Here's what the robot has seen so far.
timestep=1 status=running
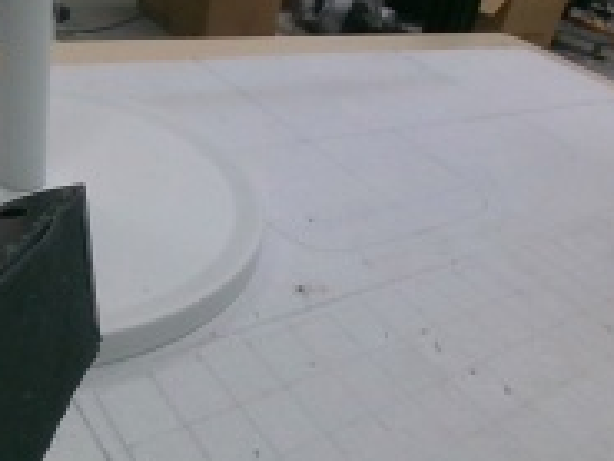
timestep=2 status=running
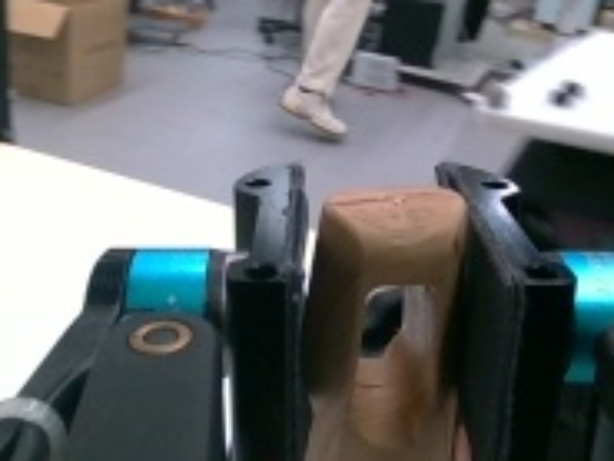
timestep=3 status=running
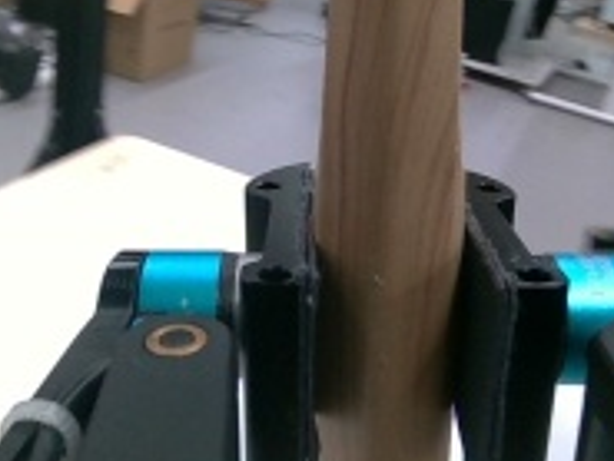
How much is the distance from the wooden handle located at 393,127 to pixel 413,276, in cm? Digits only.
2
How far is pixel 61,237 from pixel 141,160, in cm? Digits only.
17
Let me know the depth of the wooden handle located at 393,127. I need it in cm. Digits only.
8
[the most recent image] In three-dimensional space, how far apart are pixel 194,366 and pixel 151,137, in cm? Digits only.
226
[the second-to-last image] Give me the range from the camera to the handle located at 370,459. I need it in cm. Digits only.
10
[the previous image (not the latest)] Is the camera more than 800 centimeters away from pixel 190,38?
No.
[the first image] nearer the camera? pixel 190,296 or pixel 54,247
pixel 54,247
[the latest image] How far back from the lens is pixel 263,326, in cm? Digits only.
8
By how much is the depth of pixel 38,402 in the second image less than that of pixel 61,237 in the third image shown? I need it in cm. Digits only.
51
